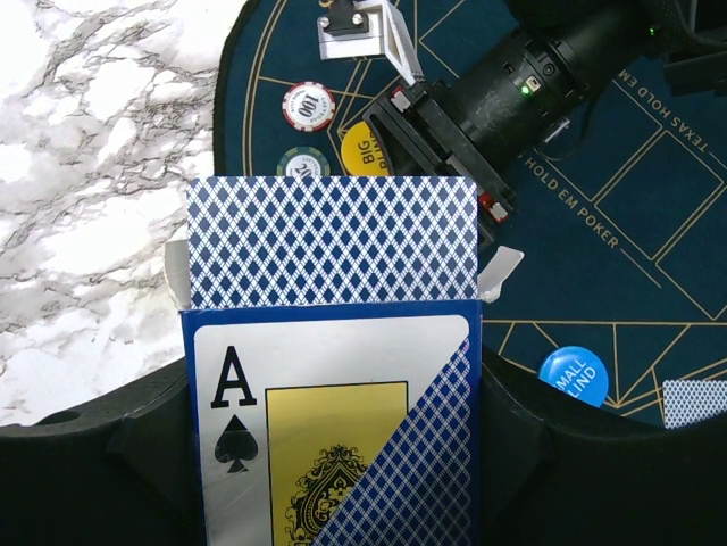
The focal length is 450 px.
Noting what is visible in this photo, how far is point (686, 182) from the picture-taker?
34.2 cm

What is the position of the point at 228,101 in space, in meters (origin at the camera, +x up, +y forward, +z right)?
(0.137, 0.343, -0.107)

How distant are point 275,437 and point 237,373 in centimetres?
1.6

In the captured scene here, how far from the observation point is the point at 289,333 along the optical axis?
9.4 centimetres

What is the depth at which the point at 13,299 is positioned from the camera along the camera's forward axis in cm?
32.6

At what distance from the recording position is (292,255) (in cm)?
9.5

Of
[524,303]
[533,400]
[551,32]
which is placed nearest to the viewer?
[533,400]

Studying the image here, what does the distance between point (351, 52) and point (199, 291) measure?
204 millimetres

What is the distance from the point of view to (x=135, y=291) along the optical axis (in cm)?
32.8

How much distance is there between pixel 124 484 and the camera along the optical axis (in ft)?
0.225

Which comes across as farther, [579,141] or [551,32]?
[579,141]

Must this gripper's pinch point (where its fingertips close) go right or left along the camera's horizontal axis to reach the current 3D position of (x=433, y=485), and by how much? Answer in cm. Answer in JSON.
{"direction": "right", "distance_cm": 2.1}

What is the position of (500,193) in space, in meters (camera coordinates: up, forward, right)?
(0.045, 0.240, 0.072)

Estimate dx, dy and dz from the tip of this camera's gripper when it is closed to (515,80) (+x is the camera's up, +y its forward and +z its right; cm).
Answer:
(12.1, 7.9, 8.3)

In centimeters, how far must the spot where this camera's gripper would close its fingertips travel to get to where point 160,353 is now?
22.8

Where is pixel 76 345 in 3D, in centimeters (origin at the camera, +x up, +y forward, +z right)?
(-4.9, 32.3, -21.3)

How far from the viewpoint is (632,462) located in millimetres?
47

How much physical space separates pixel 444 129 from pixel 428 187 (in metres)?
0.151

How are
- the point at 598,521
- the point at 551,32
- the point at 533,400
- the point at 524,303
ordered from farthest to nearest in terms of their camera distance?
the point at 524,303, the point at 551,32, the point at 533,400, the point at 598,521

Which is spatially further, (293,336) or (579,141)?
(579,141)

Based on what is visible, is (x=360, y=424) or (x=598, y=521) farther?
(x=360, y=424)

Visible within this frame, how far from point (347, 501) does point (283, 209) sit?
0.211 ft

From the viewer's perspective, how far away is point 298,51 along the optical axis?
1.148 feet

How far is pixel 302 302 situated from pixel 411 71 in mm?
195

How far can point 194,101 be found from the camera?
0.348 m

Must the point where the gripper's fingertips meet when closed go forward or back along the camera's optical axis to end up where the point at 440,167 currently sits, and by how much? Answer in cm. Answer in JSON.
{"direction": "forward", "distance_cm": 9.4}
